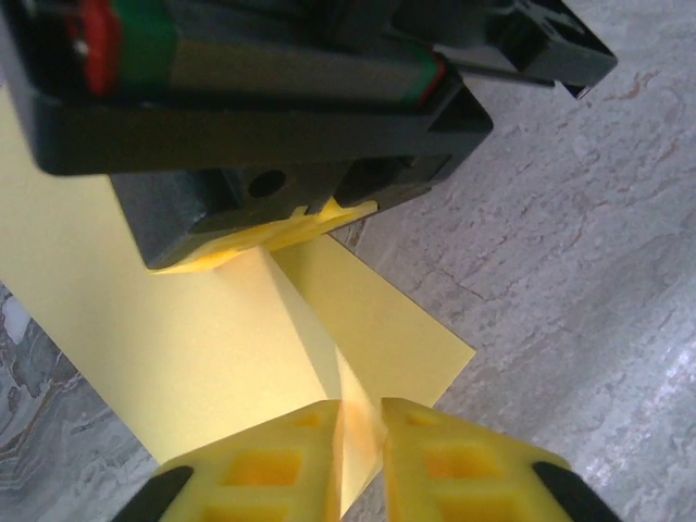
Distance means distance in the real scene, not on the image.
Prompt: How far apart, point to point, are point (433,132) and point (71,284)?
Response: 16 centimetres

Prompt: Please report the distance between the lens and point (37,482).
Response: 16 centimetres

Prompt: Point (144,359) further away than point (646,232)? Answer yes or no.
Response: yes

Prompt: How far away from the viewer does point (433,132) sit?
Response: 6 centimetres

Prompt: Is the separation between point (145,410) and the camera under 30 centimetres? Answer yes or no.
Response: yes

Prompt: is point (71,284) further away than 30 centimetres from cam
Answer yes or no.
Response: no

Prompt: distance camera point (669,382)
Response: 12 centimetres

